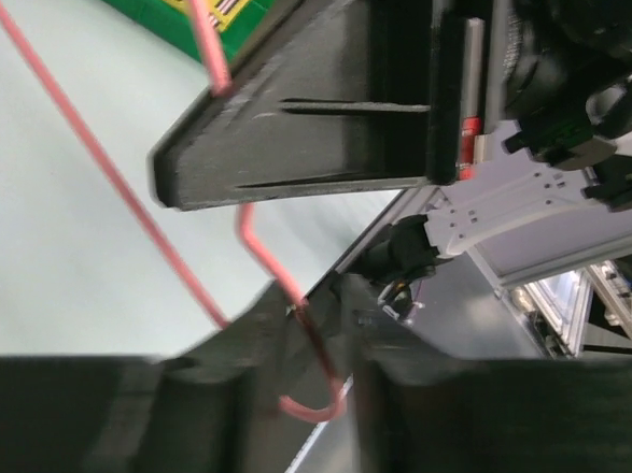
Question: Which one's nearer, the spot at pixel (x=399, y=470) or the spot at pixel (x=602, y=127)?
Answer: The spot at pixel (x=399, y=470)

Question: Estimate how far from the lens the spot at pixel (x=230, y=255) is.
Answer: 554 millimeters

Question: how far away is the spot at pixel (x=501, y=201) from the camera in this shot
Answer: 508 millimeters

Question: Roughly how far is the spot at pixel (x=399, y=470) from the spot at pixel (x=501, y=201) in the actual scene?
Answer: 498 millimeters

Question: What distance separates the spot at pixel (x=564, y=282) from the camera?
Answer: 1102 millimeters

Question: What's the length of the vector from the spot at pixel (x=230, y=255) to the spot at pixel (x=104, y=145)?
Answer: 202 millimeters

